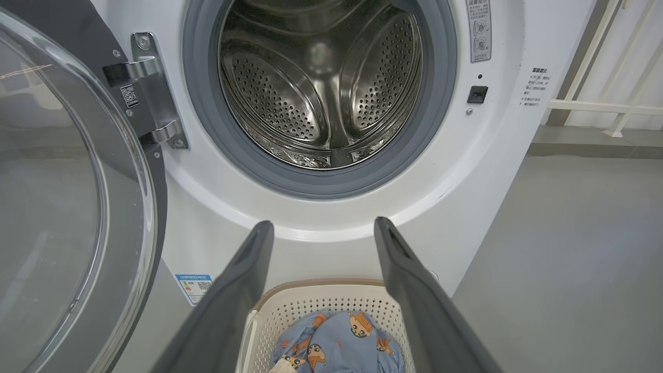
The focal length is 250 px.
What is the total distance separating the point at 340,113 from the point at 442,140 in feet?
1.17

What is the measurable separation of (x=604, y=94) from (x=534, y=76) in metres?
1.45

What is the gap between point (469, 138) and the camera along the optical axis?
1.164 ft

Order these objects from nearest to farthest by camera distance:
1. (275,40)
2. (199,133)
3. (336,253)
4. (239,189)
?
1. (199,133)
2. (239,189)
3. (336,253)
4. (275,40)

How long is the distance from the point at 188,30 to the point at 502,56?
0.35 meters

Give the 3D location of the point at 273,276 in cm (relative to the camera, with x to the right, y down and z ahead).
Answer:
(-10.9, 17.9, 47.6)

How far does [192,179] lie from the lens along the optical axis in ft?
1.20

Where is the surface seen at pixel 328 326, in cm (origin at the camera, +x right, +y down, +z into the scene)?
(-0.7, 26.1, 45.8)

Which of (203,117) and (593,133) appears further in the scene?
(593,133)

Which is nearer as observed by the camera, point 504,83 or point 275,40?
point 504,83

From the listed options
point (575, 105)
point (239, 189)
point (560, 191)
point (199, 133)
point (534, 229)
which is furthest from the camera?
point (575, 105)

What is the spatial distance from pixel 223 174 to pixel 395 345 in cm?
41.9

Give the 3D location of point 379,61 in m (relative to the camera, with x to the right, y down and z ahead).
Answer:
(0.114, -0.283, 0.606)

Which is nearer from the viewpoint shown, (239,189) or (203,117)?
(203,117)

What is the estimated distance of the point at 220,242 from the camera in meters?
0.42

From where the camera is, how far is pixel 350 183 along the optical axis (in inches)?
15.38

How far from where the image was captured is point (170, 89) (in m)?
0.29

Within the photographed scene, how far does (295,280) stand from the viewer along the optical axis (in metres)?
0.49

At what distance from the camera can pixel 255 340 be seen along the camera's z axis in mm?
385

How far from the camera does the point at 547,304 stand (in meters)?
0.57

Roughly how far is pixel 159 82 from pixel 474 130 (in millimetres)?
397

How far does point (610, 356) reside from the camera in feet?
1.53

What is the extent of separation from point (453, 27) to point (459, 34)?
13 millimetres
